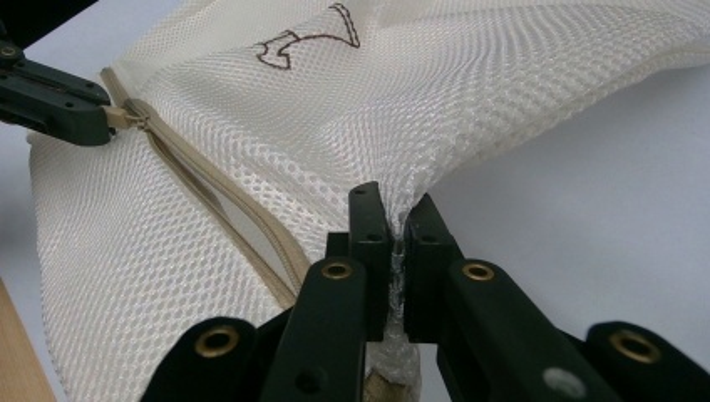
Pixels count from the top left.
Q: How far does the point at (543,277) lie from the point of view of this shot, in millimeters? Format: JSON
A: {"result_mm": 167}
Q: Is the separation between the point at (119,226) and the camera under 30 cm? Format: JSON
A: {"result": true}
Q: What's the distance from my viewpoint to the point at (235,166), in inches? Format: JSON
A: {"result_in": 6.1}
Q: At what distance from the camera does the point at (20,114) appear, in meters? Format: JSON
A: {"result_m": 0.156}
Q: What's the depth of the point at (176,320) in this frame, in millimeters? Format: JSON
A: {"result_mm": 125}
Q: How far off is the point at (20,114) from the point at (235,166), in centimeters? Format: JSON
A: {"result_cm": 9.5}
